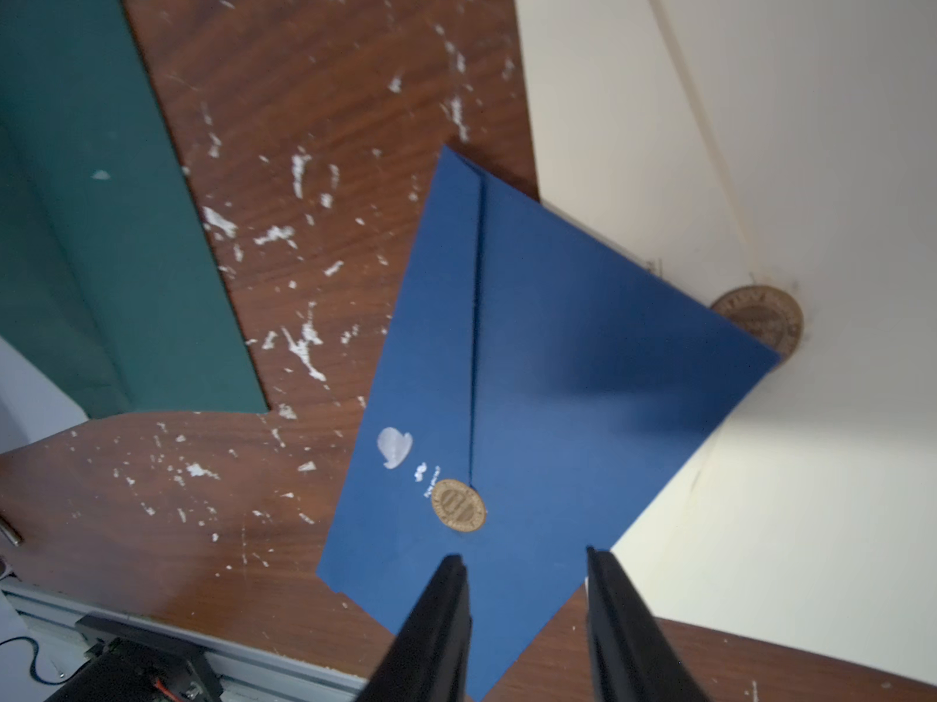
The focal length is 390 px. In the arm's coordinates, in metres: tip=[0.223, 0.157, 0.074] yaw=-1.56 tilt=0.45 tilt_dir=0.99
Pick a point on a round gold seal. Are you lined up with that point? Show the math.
Round gold seal: pixel (458, 505)
Spot straight below the gripper: (562, 468)
Gap right in the picture ≈ -0.043 m
Gap up in the picture ≈ -0.025 m
Picture right, in the arm's axes = (cos(yaw), sin(yaw)) = (cos(-1.56), sin(-1.56)) = (0.011, -1.000)
Picture up, in the arm's axes = (-sin(yaw), cos(yaw)) = (1.000, 0.011)
Move = gap right × picture right + gap up × picture up = -0.043 × (0.011, -1.000) + (-0.025) × (1.000, 0.011) = (-0.025, 0.043) m
Target = tip + move = (0.223, 0.157) + (-0.025, 0.043) = (0.198, 0.200) m
Distance to move = √((-0.025)² + 0.043²) = 0.050 m
Lined up (within 0.02 m)? 0.050 ≥ 0.02, so no
